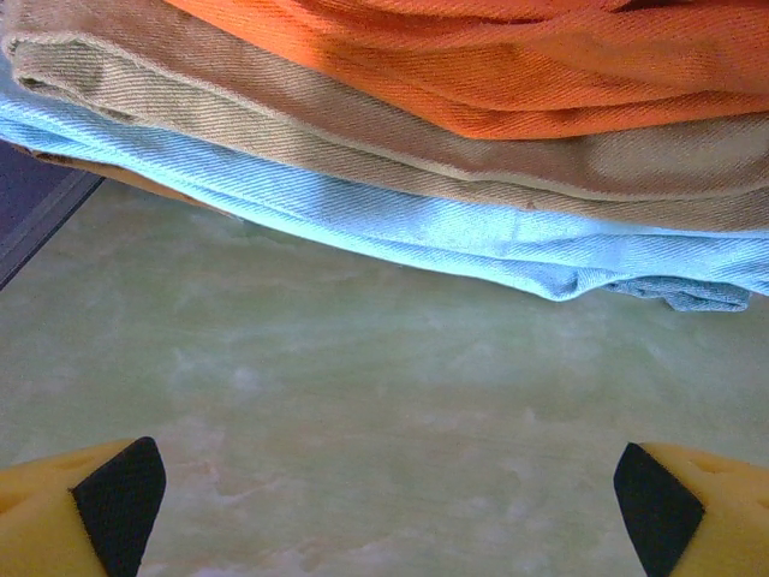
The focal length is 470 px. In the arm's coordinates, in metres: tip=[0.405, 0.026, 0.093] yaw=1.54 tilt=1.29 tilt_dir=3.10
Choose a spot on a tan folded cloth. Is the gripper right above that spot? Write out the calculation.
Tan folded cloth: pixel (361, 126)
Where the gripper would land: (383, 551)
Offset right in the image: about -0.011 m
Offset up in the image: about 0.097 m
Image right, in the arm's axes = (cos(yaw), sin(yaw)) = (cos(1.54), sin(1.54)) = (0.031, 1.000)
Image up, in the arm's axes = (-sin(yaw), cos(yaw)) = (-1.000, 0.031)
Move = offset right * image right + offset up * image up = -0.011 * (0.031, 1.000) + 0.097 * (-1.000, 0.031) = (-0.097, -0.008) m
Goal = tip + move = (0.405, 0.026) + (-0.097, -0.008) = (0.308, 0.018) m
Length of the move = sqrt((-0.097)^2 + (-0.008)^2) = 0.097 m
Lined up (within 0.02 m)? 0.097 >= 0.02, so no
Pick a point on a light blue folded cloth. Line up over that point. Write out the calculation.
Light blue folded cloth: pixel (455, 235)
Where the gripper would land: (383, 551)
Offset right in the image: about 0.024 m
Offset up in the image: about 0.096 m
Image right, in the arm's axes = (cos(yaw), sin(yaw)) = (cos(1.54), sin(1.54)) = (0.031, 1.000)
Image up, in the arm's axes = (-sin(yaw), cos(yaw)) = (-1.000, 0.031)
Move = offset right * image right + offset up * image up = 0.024 * (0.031, 1.000) + 0.096 * (-1.000, 0.031) = (-0.095, 0.027) m
Goal = tip + move = (0.405, 0.026) + (-0.095, 0.027) = (0.310, 0.053) m
Length of the move = sqrt((-0.095)^2 + 0.027^2) = 0.099 m
Already lined up (within 0.02 m)? 0.099 >= 0.02, so no
